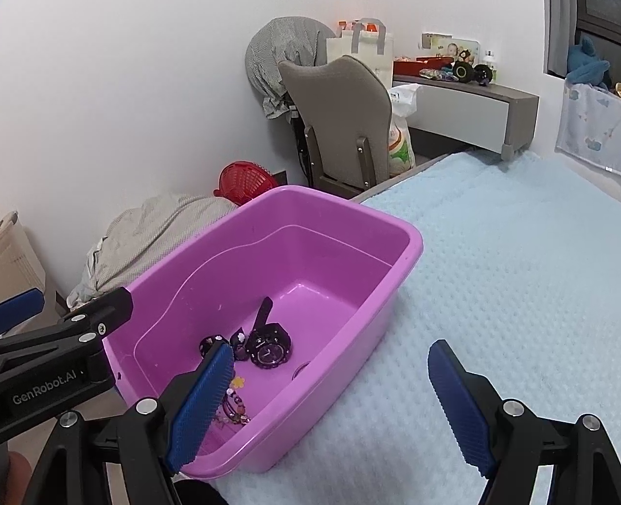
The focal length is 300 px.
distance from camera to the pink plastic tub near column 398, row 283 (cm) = 28.5
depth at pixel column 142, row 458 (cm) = 5.3
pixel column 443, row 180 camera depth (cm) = 79.0
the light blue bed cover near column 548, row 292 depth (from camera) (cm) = 44.1
